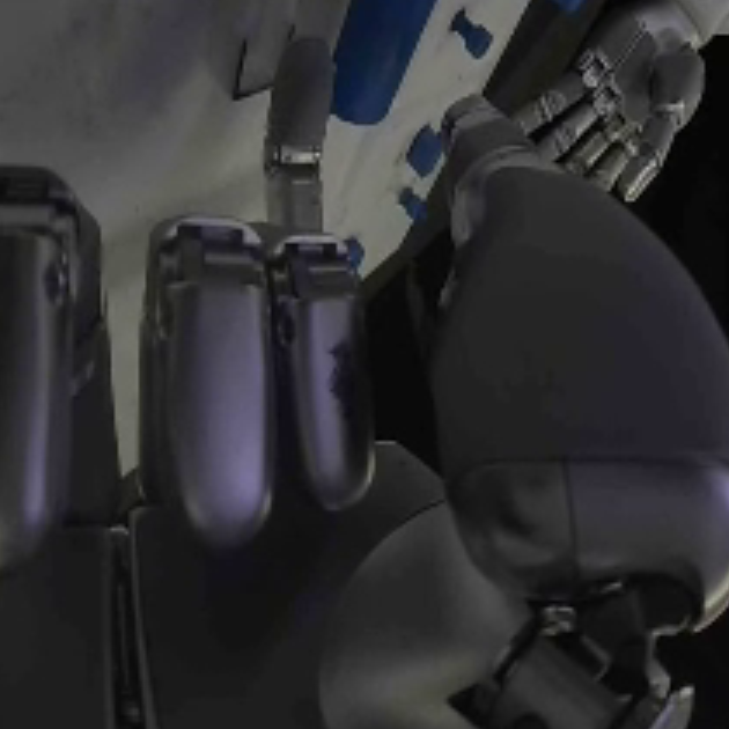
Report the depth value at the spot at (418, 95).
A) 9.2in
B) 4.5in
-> A) 9.2in
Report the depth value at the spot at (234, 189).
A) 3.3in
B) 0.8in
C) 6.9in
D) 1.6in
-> C) 6.9in
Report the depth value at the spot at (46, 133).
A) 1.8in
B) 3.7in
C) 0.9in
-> B) 3.7in
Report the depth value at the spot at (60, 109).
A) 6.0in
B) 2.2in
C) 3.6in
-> C) 3.6in
